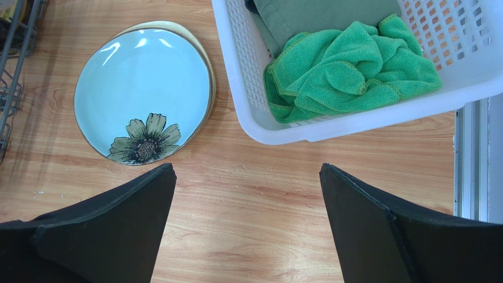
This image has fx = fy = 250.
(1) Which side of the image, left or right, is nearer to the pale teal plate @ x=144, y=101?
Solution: Left.
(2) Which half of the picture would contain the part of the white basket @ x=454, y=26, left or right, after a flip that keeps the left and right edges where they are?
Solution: Right.
